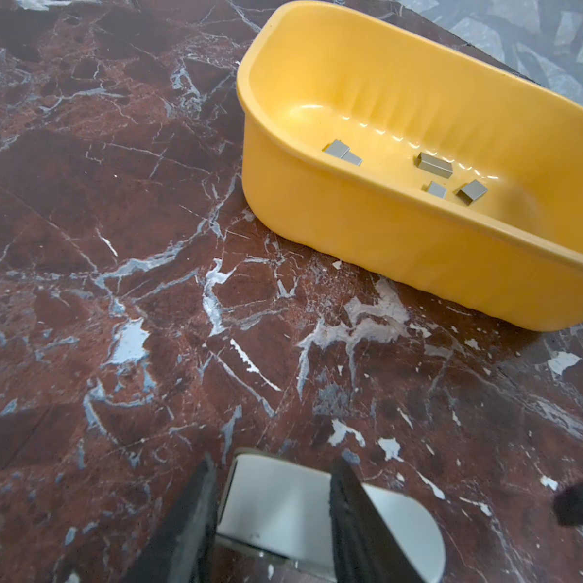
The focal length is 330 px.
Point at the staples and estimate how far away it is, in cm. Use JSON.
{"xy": [434, 165], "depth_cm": 25.6}
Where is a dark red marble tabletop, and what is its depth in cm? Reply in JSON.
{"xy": [10, 253], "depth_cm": 15.5}
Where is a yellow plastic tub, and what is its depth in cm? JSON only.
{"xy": [363, 222], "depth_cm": 15.8}
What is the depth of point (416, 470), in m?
0.14
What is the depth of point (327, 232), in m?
0.17
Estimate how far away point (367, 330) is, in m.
0.18
